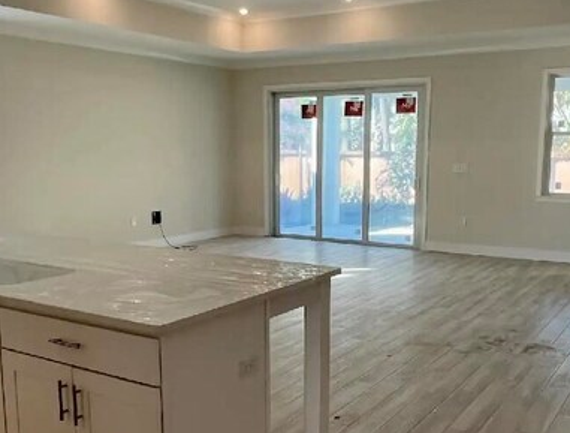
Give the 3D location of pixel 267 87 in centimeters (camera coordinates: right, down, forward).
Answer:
(-25, -180, 948)

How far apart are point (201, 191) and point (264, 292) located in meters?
7.17

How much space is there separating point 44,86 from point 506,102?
515 cm

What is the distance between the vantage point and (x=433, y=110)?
8221 millimetres

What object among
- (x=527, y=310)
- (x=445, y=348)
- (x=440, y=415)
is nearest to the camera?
(x=440, y=415)

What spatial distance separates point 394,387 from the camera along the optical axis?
3.68m

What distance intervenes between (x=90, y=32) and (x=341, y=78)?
3297 mm

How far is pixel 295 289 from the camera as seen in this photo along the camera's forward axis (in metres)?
2.54

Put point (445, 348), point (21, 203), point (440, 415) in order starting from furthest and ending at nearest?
point (21, 203) → point (445, 348) → point (440, 415)

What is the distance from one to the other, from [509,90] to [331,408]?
548cm

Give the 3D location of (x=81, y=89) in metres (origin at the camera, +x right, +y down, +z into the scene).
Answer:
(-2.27, -1.41, 7.55)

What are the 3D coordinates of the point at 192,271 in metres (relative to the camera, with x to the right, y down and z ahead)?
(-0.37, 0.23, 2.67)

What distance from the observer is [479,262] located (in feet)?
24.9

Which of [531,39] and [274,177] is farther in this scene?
[274,177]

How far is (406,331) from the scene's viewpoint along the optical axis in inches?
188

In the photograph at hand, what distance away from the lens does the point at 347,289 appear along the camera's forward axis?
617cm

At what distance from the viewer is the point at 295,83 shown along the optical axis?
922 cm

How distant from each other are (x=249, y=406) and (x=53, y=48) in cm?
595

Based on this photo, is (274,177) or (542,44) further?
(274,177)

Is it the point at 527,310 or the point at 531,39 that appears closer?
the point at 527,310

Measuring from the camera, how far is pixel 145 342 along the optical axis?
6.45 feet

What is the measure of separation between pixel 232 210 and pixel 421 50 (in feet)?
12.0

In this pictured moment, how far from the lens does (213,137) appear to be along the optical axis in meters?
9.51
